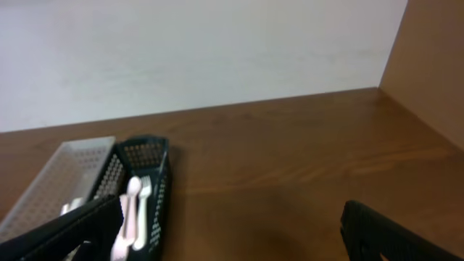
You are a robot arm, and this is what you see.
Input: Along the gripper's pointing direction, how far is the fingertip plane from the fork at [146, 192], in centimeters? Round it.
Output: 32 cm
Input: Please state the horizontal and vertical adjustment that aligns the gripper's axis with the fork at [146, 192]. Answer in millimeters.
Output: left: 180 mm / down: 256 mm
